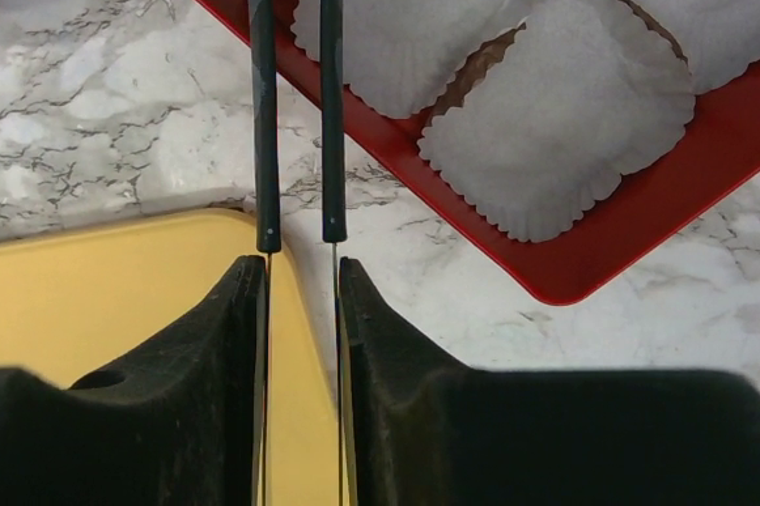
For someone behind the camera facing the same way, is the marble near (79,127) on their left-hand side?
Yes
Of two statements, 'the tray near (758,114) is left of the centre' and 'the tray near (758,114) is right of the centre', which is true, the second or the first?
The second
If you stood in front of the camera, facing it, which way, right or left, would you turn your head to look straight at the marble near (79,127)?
Right
